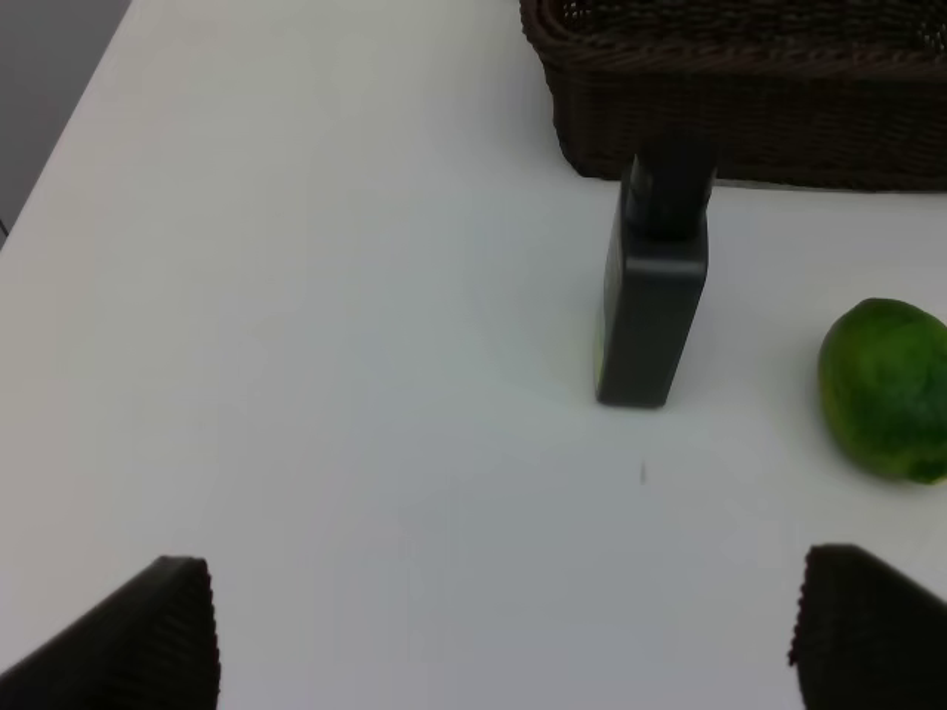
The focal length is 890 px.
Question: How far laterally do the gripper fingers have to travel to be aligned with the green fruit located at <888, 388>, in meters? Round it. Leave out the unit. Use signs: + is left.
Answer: -0.17

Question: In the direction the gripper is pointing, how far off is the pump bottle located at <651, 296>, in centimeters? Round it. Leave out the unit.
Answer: 24

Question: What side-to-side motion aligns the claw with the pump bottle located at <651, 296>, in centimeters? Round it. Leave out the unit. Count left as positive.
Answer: -7

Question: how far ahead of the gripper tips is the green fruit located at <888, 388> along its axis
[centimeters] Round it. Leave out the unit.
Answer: 24

